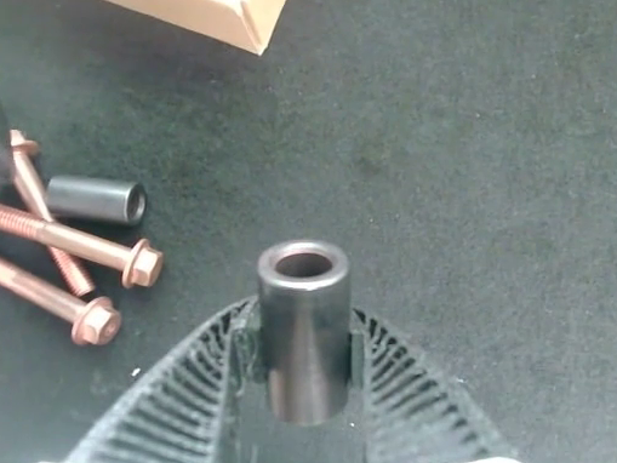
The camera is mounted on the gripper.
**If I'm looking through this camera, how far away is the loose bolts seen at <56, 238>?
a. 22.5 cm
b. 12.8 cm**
a

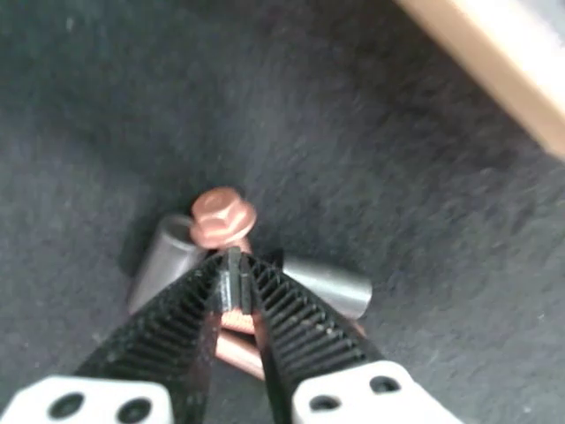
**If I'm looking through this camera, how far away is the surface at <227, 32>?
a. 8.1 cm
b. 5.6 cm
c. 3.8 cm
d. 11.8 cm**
d

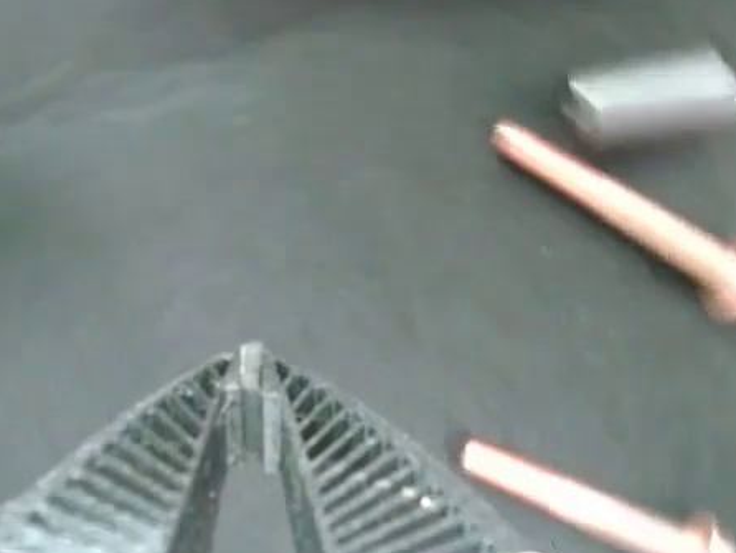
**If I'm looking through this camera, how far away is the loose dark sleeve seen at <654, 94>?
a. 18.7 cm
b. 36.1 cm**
a

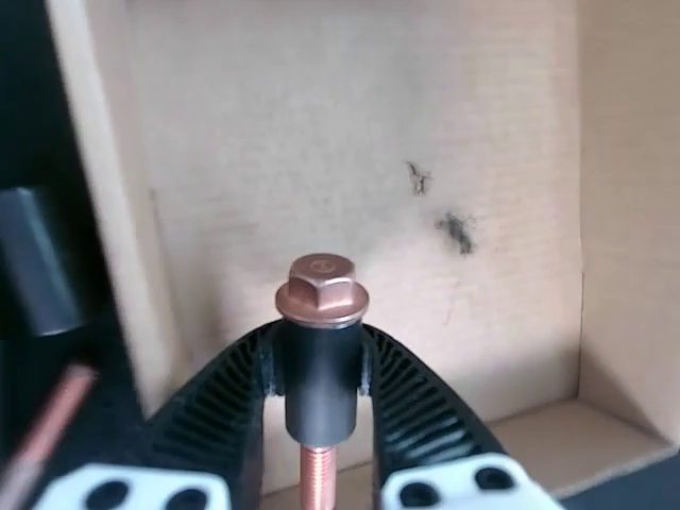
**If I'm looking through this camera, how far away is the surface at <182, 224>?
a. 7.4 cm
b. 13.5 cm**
b

